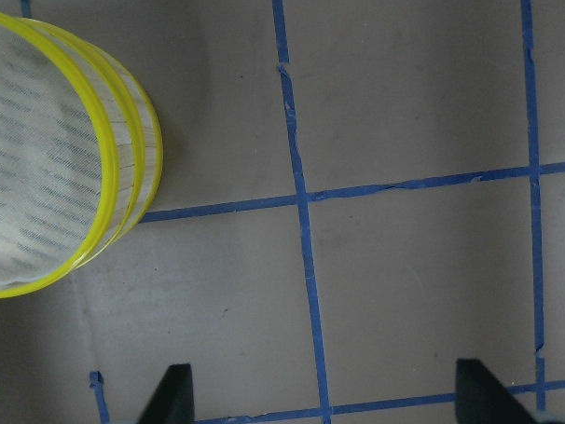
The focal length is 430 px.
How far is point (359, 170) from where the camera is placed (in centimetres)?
43.5

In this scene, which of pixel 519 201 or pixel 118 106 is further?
pixel 519 201

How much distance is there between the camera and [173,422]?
12.1 cm

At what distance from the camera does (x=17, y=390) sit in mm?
482

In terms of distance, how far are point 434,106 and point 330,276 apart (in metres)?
0.199

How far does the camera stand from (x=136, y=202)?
394mm

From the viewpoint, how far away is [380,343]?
46.5 cm

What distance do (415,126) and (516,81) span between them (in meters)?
0.107

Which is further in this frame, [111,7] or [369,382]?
[369,382]

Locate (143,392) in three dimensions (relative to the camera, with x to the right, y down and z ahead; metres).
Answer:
(-0.154, 0.200, 0.479)

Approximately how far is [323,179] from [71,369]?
344 mm

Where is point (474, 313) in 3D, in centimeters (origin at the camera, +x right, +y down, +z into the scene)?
(20.4, 10.8, 45.7)

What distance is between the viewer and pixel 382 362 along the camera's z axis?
46.8cm

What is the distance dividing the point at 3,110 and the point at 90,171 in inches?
3.28

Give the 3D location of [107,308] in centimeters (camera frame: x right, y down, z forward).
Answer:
(-18.7, 10.4, 46.6)

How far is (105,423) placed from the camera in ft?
1.594

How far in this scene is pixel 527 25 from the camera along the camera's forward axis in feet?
1.351

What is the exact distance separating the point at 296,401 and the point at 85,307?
25.1cm

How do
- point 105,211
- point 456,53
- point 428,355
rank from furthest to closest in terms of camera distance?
1. point 428,355
2. point 456,53
3. point 105,211

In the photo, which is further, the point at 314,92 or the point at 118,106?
the point at 314,92

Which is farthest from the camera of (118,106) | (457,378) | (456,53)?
(456,53)

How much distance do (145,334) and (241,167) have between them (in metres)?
0.208

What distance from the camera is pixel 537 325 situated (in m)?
0.458
